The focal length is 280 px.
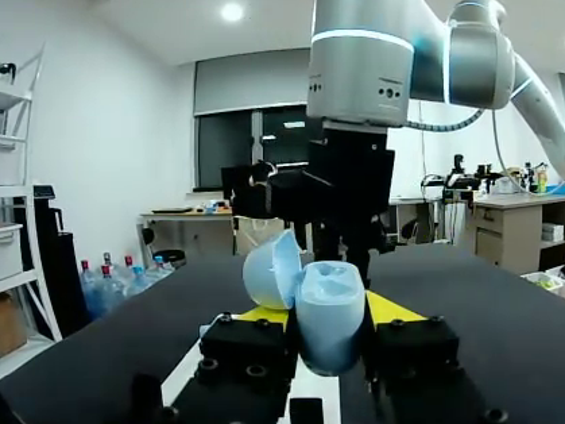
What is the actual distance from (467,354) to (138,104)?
301.9 centimetres

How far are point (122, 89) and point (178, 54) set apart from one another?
876mm

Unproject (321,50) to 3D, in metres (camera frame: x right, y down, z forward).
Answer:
(0.029, -0.135, 0.209)

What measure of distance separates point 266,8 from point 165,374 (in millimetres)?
2542

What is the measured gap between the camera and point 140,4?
1.658m

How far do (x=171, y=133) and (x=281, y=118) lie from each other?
4.317ft

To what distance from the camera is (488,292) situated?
1.093ft

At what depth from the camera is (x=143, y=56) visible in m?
2.402

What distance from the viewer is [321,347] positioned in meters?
0.093

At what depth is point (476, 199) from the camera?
1.657m

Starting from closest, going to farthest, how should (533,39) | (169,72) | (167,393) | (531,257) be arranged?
(167,393) < (531,257) < (533,39) < (169,72)

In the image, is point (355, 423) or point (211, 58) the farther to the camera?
point (211, 58)

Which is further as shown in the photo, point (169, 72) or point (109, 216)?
point (169, 72)

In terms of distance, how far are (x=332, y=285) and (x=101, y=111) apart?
2.584 meters

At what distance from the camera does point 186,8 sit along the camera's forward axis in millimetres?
1846

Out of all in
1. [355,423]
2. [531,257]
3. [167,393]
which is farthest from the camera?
[531,257]

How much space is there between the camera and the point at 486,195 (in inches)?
66.61

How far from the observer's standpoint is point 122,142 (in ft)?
7.428

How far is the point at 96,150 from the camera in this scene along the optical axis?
76.60 inches

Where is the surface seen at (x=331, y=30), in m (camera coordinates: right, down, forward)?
(0.035, -0.148, 0.196)

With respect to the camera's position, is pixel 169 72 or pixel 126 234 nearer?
pixel 126 234

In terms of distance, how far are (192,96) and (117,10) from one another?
4.838ft

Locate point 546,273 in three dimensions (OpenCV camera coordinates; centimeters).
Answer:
(161.0, 44.5, 116.8)
